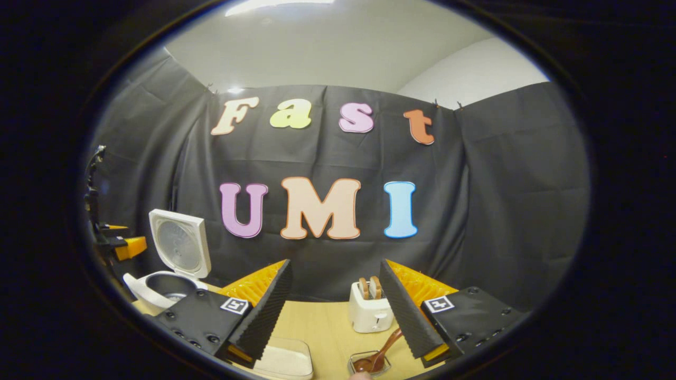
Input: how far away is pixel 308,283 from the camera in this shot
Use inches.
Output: 27.7 inches
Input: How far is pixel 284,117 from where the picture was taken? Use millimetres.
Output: 817 millimetres
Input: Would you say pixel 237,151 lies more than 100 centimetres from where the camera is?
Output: No
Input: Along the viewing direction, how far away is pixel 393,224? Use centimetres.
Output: 75.8 centimetres
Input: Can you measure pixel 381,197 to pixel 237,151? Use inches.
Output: 31.0 inches
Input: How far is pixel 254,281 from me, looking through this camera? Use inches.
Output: 3.7 inches
